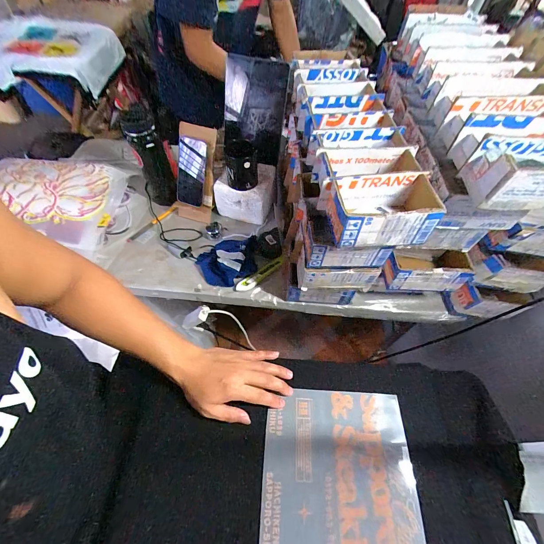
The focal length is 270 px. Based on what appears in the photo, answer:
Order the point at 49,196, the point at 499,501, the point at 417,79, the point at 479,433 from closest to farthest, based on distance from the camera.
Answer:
1. the point at 499,501
2. the point at 479,433
3. the point at 417,79
4. the point at 49,196

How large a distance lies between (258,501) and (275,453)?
0.06 m

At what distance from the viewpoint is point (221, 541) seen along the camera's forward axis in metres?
0.34

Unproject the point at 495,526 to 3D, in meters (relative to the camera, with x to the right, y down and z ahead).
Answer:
(0.300, 0.342, 0.368)

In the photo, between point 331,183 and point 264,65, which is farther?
point 264,65

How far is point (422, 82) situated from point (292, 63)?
316 mm

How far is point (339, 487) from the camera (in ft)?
1.20

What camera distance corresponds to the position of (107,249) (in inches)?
29.25

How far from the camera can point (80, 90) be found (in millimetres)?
1386

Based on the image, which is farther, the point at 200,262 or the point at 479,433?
the point at 200,262

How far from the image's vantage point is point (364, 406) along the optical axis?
1.378 ft

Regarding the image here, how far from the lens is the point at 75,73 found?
1.32 metres

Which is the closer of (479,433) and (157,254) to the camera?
(479,433)

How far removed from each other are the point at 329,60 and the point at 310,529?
922 millimetres

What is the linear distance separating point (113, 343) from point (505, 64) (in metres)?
0.84

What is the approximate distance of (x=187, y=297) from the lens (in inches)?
27.38

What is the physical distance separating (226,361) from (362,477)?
0.24 metres

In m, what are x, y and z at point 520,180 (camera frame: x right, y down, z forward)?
(0.329, -0.121, 0.363)

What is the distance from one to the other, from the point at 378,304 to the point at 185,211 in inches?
22.92

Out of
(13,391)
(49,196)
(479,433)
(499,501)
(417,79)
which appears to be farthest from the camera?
(49,196)

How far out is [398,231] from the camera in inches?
16.65

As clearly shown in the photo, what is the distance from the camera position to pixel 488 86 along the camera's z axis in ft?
1.62

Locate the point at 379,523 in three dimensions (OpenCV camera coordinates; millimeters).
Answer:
(136, 318, 347)
